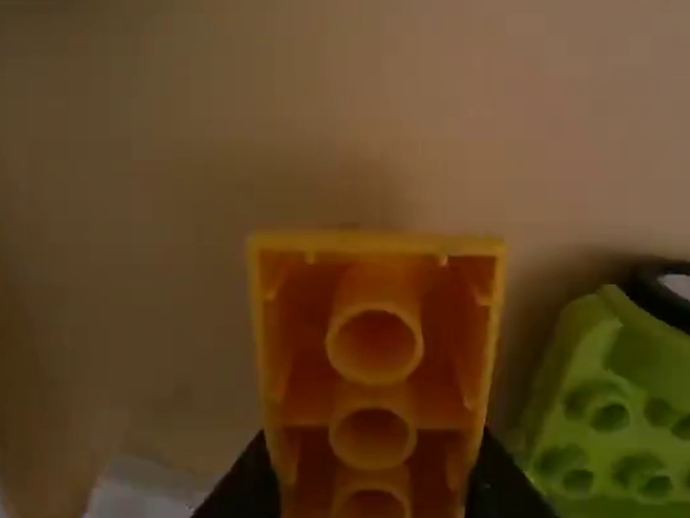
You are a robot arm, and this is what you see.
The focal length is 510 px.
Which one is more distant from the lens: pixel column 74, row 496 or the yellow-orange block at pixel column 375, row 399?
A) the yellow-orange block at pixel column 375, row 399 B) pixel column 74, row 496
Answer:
B
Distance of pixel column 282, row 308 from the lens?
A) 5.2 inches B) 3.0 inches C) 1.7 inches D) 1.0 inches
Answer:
B
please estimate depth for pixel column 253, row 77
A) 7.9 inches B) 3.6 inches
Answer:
B
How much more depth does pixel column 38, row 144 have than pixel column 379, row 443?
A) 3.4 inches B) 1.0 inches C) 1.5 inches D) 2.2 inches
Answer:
B
